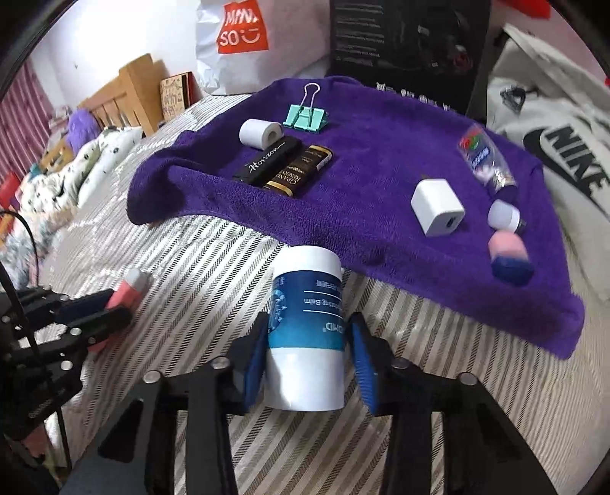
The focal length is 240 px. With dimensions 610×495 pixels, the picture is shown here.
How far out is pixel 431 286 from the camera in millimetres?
114

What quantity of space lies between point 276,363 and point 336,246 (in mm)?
66

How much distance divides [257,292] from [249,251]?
30 millimetres

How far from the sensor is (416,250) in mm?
102

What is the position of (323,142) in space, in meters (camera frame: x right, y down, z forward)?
(0.013, -0.109, 0.201)

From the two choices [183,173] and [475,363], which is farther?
[183,173]

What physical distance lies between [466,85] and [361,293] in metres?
0.302

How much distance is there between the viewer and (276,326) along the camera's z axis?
0.096 m

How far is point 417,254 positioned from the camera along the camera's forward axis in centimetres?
10.2

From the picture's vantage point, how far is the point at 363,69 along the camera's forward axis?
0.245 m

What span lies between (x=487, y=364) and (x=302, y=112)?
0.266 metres

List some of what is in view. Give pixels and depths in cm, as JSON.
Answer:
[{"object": "blue-and-white balm bottle", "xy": [307, 327], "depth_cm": 9.1}]

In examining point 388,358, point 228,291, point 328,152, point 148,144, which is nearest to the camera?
point 388,358

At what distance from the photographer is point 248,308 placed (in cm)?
13.2

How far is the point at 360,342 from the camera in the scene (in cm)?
9.4

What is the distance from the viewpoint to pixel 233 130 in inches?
7.80

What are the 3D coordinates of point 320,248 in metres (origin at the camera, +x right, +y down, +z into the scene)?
(0.005, -0.005, 0.110)

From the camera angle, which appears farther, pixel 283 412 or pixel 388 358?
pixel 283 412
